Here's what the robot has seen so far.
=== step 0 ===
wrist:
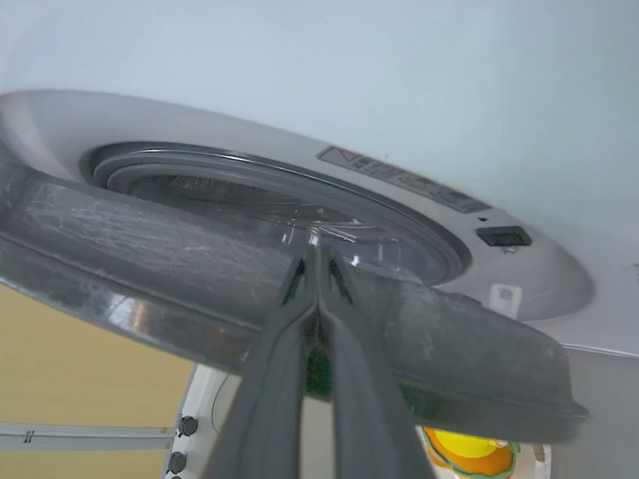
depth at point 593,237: 118 mm
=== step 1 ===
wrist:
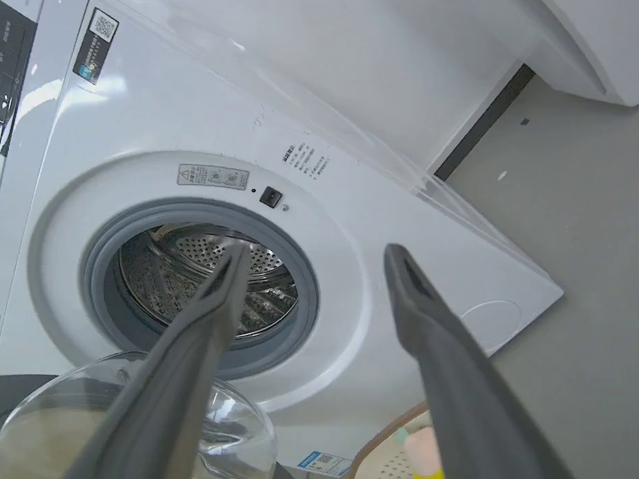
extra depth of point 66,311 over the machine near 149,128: 146 mm
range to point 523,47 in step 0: 55 mm
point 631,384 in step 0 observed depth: 462 mm
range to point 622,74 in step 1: 516 mm
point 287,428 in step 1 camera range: 634 mm
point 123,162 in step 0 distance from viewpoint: 182 mm
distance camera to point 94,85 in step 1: 321 mm
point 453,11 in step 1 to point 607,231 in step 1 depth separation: 223 mm
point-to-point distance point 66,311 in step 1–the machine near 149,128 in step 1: 336 mm
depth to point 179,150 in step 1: 358 mm
